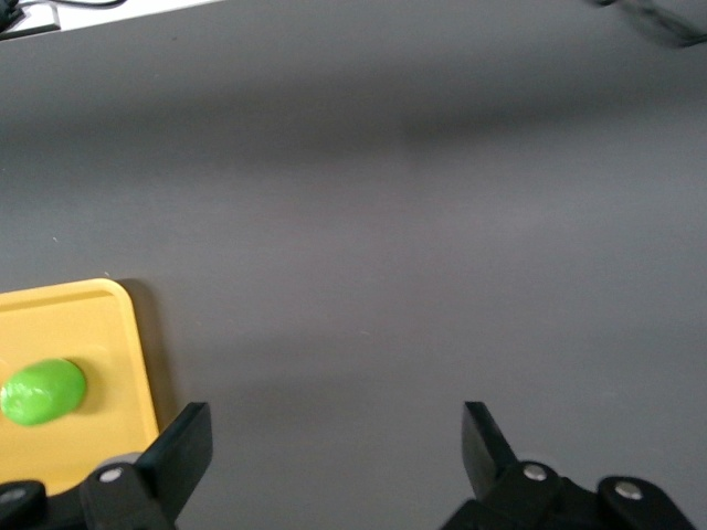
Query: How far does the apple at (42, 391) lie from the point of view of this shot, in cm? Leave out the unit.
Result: 48.9
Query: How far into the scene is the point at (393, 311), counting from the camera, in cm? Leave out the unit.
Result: 50.7
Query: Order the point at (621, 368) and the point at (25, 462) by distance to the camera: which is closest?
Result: point at (621, 368)
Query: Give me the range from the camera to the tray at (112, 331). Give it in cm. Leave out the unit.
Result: 53.8
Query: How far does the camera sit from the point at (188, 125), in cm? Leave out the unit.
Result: 50.8
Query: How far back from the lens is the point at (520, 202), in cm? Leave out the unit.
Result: 48.2
